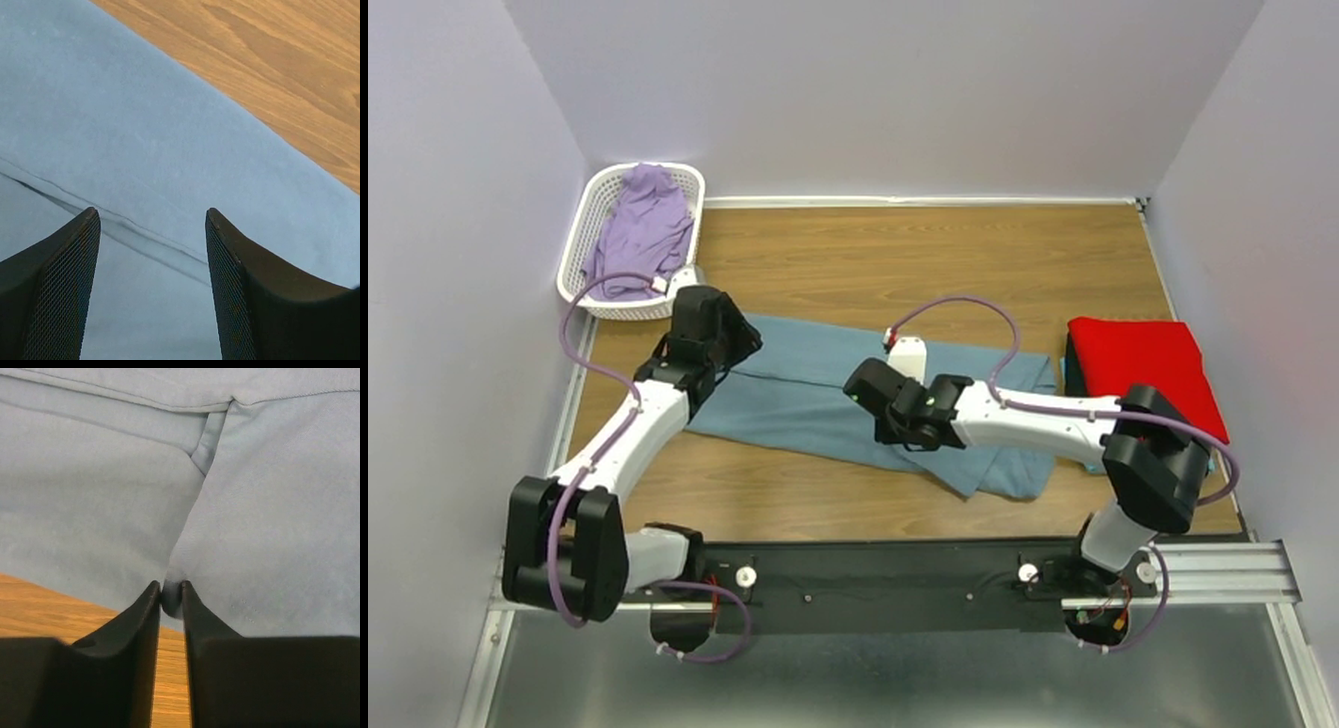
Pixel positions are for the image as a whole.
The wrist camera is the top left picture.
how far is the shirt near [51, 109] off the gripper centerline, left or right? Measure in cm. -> left by 6.9
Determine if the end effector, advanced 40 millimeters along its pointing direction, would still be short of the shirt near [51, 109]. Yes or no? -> yes
